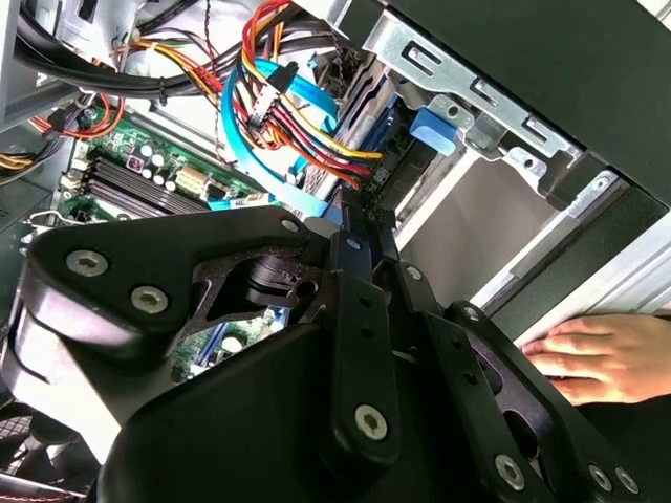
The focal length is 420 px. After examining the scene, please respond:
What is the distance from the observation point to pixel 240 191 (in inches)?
12.69

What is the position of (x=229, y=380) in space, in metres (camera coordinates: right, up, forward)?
(-0.017, -0.021, 0.068)

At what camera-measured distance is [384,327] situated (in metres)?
0.087

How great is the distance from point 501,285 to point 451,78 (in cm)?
8.9

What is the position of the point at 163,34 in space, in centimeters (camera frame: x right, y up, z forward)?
(-11.1, 14.0, 26.7)

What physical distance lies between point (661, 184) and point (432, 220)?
168 mm

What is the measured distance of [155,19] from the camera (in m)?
0.264

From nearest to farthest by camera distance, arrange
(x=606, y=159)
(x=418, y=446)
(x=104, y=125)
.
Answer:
(x=418, y=446) → (x=606, y=159) → (x=104, y=125)

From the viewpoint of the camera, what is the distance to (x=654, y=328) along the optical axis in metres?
0.386

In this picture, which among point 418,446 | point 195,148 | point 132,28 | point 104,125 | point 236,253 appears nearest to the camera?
point 418,446

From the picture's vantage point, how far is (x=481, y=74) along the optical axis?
127 mm

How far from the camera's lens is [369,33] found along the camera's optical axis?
0.122m

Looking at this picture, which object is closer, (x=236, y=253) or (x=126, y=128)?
(x=236, y=253)

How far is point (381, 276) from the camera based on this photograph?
5.20 inches

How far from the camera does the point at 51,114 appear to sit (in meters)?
0.254

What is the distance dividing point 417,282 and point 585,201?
7.8 cm

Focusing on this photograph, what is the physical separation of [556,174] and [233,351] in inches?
13.57

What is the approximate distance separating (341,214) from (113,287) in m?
0.094

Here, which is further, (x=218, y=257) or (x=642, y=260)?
(x=642, y=260)

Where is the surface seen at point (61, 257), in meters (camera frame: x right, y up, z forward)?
(-0.045, -0.001, 0.067)

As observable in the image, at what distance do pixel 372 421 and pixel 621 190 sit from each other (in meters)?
0.133

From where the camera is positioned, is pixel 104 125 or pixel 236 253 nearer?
pixel 236 253

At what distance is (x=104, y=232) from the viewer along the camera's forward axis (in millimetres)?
77
